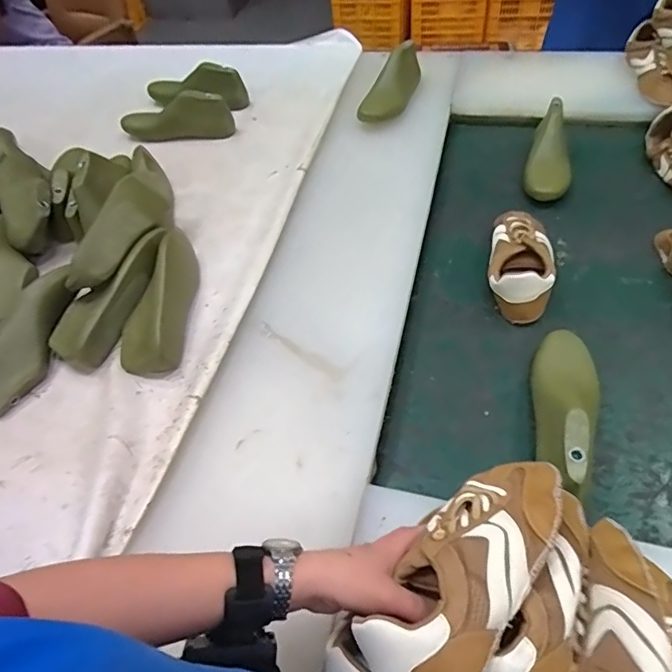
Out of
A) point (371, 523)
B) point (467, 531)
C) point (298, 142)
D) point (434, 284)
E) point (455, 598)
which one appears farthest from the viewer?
point (298, 142)

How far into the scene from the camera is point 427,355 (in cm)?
73.5

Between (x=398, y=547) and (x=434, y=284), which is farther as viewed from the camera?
(x=434, y=284)

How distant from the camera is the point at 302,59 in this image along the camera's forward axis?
1.231 metres

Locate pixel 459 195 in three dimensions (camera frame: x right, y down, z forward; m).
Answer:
(0.229, -0.260, 0.945)

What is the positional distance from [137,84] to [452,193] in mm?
970

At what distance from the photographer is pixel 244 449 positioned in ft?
2.025

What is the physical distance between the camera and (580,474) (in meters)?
0.525

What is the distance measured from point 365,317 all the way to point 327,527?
302mm

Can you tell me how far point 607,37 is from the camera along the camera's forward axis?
126.8 cm

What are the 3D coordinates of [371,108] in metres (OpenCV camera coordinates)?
(0.072, -0.467, 1.046)

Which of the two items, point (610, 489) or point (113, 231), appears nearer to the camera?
point (610, 489)

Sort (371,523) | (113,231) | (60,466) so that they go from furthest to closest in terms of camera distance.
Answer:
(113,231), (60,466), (371,523)

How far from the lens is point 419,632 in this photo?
344mm

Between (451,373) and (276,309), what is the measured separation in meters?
0.268

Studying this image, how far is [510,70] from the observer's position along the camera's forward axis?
1.142 metres

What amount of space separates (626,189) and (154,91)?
98.7 cm

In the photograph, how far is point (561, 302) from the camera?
0.755 m

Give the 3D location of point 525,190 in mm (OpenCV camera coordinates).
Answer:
(343, -263, 920)

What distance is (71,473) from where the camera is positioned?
61.9 centimetres

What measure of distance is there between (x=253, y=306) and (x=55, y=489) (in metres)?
0.342

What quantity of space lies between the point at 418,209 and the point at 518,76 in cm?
50.8

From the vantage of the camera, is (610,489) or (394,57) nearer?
(610,489)
